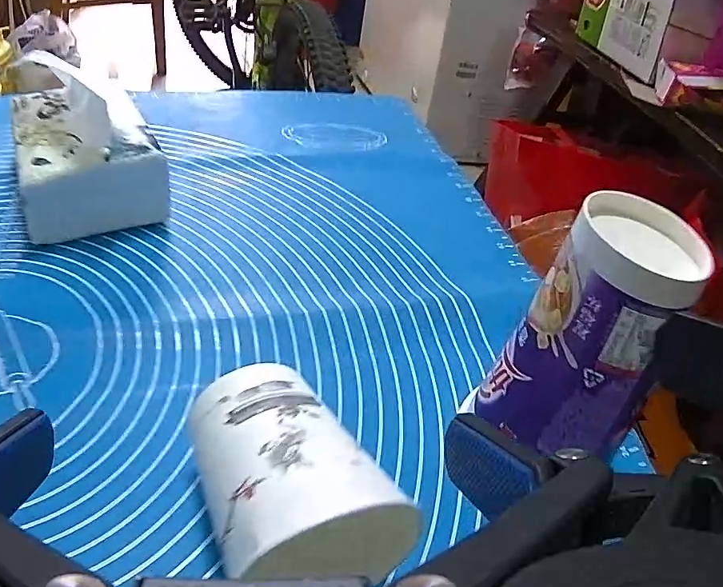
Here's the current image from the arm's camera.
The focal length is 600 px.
Range to the white paper cup at (297, 472) in mm? Answer in a sentence.
It's 171 millimetres away.
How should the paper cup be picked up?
Grip it gently around its sides so that it doesn't get crushed.
Is the surface at (45, 312) nearer the camera than the surface at (630, 133), or is it the reverse? Answer in a sentence.
That's the surface at (45, 312).
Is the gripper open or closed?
The gripper is open, with its two fingers spread apart.
Estimate depth: the surface at (434, 393). Answer in mm. Tell me briefly.
Roughly 289 millimetres.
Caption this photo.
Gripper over a blue mat with household items
Tell me whether the tissue box at (89, 168) is closer to the camera than the surface at (305, 225).
Yes.
